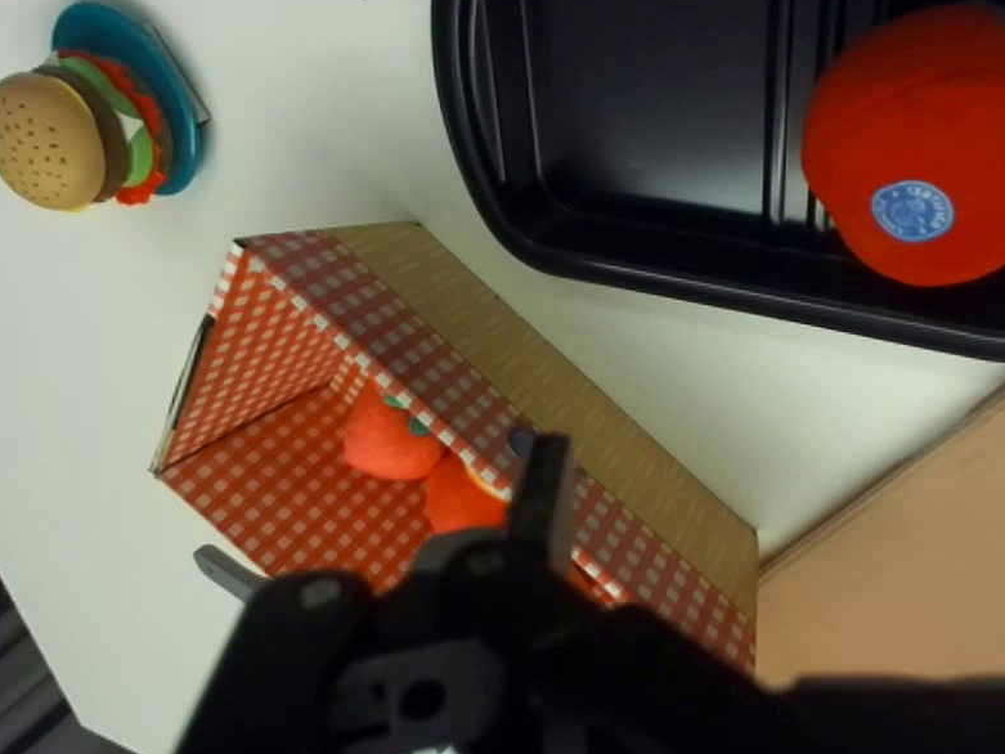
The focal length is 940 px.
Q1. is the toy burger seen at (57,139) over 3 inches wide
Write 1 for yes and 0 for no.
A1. 1

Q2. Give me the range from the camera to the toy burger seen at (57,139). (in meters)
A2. 0.442 meters

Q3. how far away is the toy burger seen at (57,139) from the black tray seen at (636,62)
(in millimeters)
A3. 284 millimeters

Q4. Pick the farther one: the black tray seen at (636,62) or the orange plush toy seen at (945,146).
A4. The black tray

